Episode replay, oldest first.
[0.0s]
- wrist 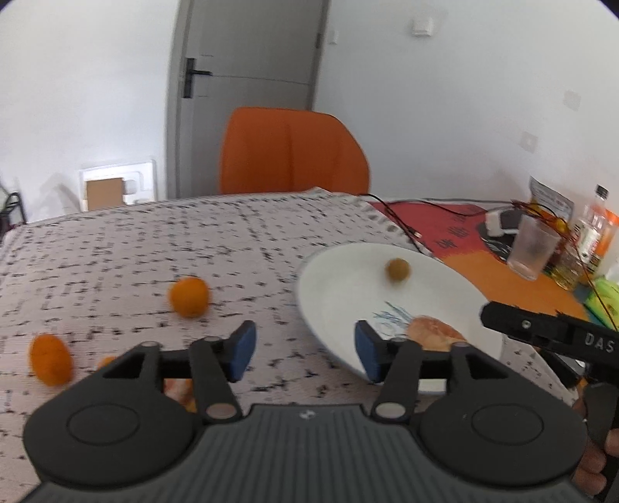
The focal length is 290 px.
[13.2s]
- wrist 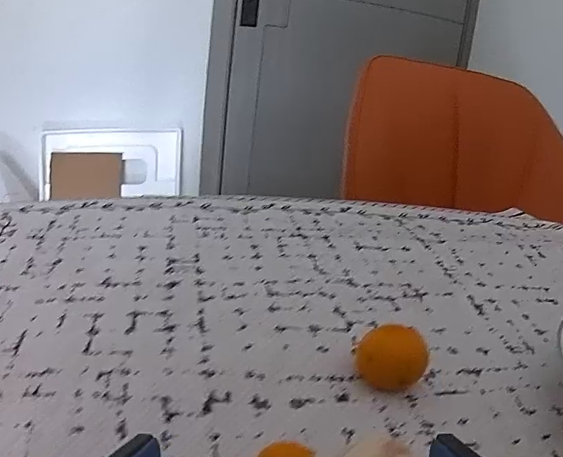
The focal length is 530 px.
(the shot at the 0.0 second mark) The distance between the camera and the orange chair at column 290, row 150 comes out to 0.787 m.
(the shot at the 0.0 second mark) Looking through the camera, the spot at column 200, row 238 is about 0.357 m away.
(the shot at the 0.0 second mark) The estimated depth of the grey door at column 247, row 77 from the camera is 1.368 m.
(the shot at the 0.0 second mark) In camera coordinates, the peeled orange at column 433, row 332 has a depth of 0.237 m.
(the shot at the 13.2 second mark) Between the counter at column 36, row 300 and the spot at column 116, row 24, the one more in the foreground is the counter at column 36, row 300.
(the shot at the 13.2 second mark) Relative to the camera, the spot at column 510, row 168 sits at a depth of 0.846 m.
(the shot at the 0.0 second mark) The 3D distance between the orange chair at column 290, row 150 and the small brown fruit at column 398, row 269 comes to 0.596 m.
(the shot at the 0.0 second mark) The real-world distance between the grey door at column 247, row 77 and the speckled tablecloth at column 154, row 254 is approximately 1.476 m.
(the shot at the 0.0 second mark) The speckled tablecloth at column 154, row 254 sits 0.307 m from the camera.
